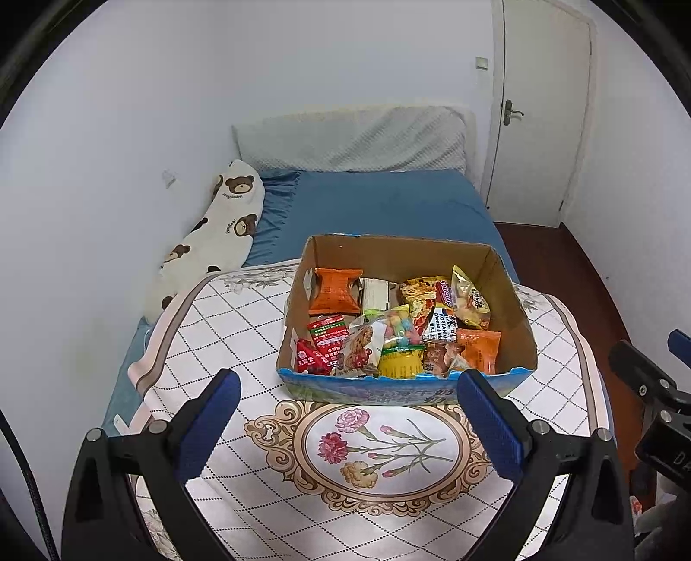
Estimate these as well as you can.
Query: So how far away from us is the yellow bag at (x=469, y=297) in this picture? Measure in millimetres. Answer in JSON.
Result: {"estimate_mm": 412}
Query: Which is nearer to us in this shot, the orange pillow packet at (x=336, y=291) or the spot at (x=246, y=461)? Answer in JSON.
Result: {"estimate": "spot at (x=246, y=461)"}
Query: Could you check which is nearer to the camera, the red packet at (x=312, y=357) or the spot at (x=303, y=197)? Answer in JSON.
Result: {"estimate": "red packet at (x=312, y=357)"}
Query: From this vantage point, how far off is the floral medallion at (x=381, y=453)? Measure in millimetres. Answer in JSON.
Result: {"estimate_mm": 317}
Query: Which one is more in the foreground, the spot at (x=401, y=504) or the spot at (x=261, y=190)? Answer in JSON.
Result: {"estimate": "spot at (x=401, y=504)"}
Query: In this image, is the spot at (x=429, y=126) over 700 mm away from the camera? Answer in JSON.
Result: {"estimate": true}
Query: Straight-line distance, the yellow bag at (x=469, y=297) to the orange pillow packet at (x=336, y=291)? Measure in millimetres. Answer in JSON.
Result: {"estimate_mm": 223}
